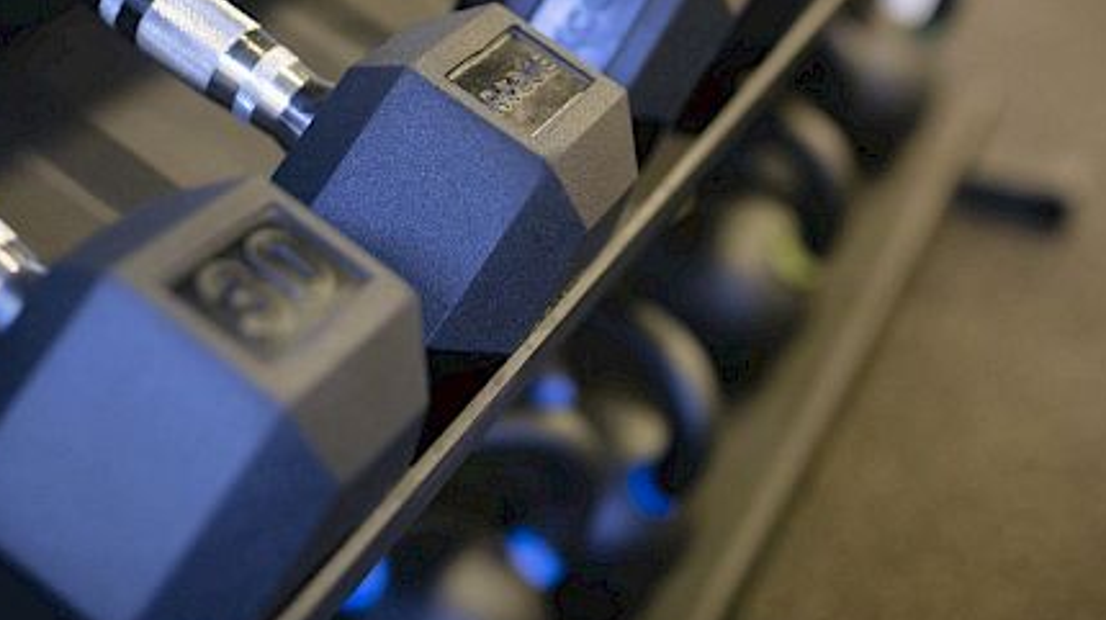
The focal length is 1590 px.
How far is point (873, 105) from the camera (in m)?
1.54
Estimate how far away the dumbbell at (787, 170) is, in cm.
135.1
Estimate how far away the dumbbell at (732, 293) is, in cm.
124.4
